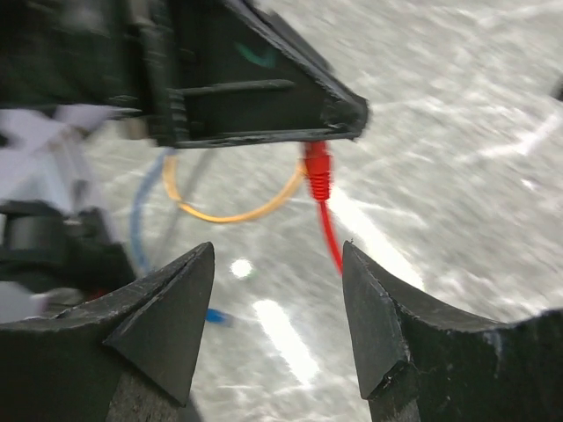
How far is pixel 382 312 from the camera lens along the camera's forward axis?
0.270ft

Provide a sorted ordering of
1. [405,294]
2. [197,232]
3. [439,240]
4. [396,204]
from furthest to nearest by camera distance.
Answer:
[197,232] → [396,204] → [439,240] → [405,294]

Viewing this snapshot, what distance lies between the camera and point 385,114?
425 millimetres

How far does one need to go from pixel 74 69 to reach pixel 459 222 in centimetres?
34.4

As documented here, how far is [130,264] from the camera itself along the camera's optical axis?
0.464m

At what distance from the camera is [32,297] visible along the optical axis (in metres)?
0.497

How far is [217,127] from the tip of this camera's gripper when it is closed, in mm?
63

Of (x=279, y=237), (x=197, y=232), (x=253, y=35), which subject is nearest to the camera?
(x=253, y=35)

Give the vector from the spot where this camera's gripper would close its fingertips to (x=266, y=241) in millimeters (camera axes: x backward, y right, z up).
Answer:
(-264, -21, -20)

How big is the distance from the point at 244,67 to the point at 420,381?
13.5 centimetres

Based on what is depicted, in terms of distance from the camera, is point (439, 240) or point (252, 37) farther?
point (439, 240)

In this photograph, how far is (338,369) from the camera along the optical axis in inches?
13.26

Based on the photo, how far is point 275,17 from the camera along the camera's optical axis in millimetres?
553

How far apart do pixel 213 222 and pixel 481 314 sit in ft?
1.030

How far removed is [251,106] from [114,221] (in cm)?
42.5

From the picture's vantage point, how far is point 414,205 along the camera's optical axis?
373 mm

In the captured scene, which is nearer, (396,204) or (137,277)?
(396,204)

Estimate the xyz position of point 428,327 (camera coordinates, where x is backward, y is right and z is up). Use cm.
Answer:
(-6.1, 2.5, -2.1)

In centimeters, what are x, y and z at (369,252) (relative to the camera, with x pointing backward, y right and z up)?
(-37.0, 8.6, -4.7)

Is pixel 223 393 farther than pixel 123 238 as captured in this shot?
No

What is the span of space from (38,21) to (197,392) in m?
0.357

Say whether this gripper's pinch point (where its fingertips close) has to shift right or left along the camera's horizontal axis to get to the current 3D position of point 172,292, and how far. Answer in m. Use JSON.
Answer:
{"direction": "left", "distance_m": 0.027}

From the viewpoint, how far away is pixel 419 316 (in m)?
0.073

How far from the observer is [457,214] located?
355 mm

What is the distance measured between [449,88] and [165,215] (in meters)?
0.398

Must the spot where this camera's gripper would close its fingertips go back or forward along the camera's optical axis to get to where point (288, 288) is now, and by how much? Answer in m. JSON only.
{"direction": "forward", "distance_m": 0.234}

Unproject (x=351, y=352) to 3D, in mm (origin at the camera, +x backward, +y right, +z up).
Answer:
(-339, 62, -141)
